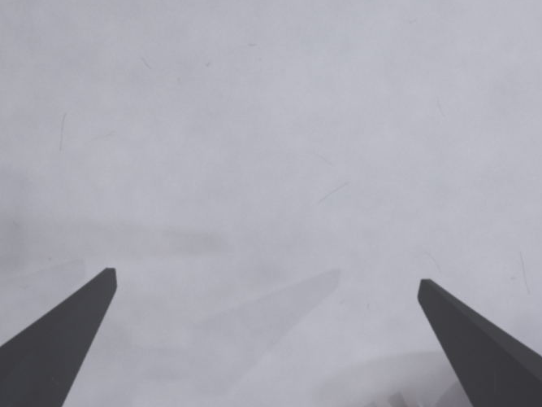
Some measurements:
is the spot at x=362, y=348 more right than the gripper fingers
Yes.

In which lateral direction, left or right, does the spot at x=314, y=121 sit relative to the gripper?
Right.

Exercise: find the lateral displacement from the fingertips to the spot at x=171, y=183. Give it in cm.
Left: 3.6 centimeters.

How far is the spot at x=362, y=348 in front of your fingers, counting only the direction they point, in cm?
Approx. 3.0 centimeters.

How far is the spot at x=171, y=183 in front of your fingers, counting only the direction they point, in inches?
Approx. 1.3 inches.

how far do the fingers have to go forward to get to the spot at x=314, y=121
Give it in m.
Approx. 0.033 meters.

